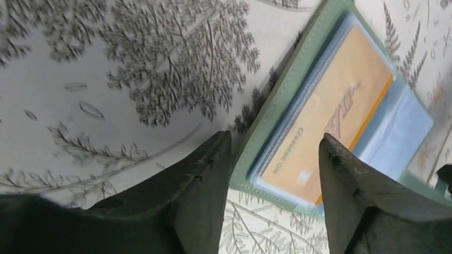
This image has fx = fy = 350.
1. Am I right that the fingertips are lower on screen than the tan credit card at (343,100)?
yes
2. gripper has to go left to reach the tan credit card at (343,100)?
no
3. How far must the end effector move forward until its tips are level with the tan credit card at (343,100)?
3.7 cm
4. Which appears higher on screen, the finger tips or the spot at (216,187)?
the finger tips
